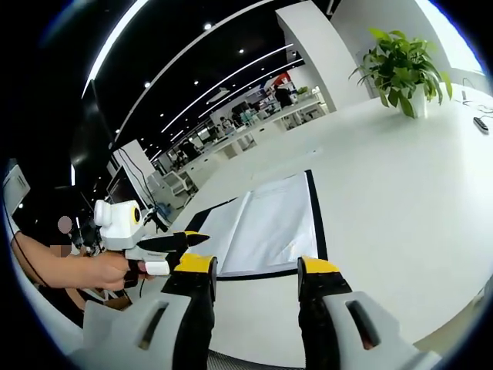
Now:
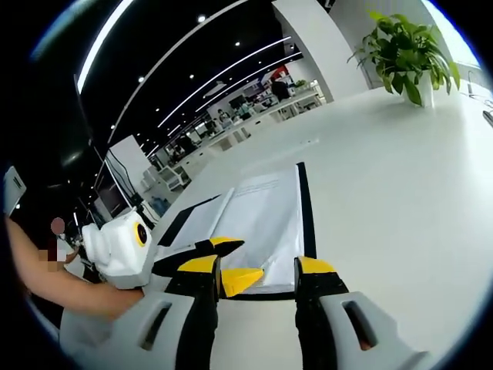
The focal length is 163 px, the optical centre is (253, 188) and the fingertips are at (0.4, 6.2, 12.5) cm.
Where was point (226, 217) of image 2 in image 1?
[246, 217]
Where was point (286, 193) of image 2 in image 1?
[298, 197]
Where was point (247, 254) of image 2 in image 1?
[265, 252]
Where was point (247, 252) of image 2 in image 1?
[265, 250]
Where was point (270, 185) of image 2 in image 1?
[283, 190]
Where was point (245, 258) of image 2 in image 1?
[263, 255]
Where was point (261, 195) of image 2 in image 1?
[275, 198]
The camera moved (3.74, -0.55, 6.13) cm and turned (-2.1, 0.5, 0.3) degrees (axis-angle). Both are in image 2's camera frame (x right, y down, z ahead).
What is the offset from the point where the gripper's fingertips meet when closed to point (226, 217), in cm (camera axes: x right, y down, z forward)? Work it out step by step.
Same point in image 1: (246, 217)
Lens distortion: small
With the camera's turn undone = (246, 217) rotated by (2.1, -0.5, -0.3) degrees = (245, 211)
Shift in x = 245 - 226 = 19 px
Pixels from centre = 245 - 253 = -8 px
Depth = (focal length · move right - pixels from centre · move ahead) / shift = (163 · 3.74 - (-8) · 6.13) / 19 = (609.62 - (-49.04)) / 19 = 658.66 / 19 = 34.7 cm
Right of the camera ≈ -5.9 cm
Down from the camera ≈ 6.3 cm
From the fingertips = (right, down, depth) - fingertips = (-5.9, 6.3, 34.7) - (0.4, 6.2, 12.5) = (-6.3, 0.1, 22.2) cm
Would the fingertips close on that exact spot? no
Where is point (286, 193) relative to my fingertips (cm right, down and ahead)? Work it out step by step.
Same point in image 1: (298, 197)
Lens distortion: too large to triangulate
Depth ≈ 30.9 cm
Right of the camera ≈ 6.5 cm
Down from the camera ≈ 0.9 cm
From the fingertips = (right, down, depth) - fingertips = (6.5, 0.9, 30.9) - (0.4, 6.2, 12.5) = (6.1, -5.3, 18.4) cm
Would the fingertips close on that exact spot? no
